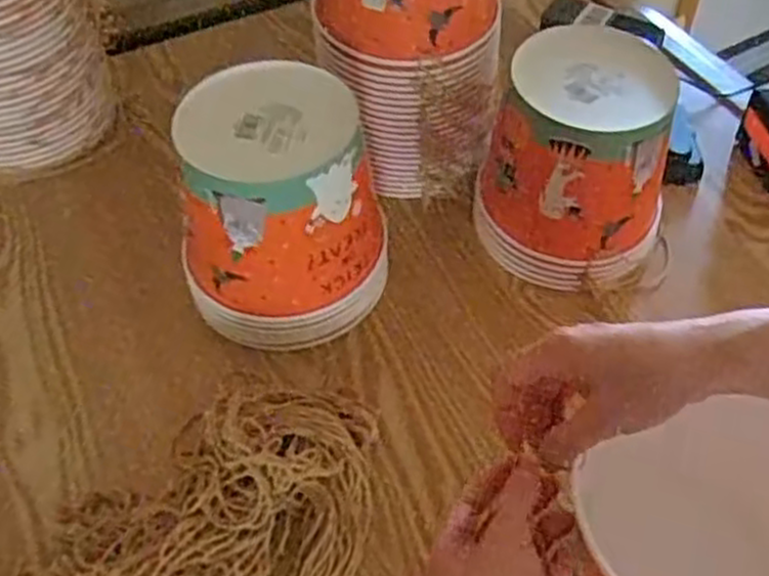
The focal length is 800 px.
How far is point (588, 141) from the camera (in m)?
0.601
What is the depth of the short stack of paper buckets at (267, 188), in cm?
62.3
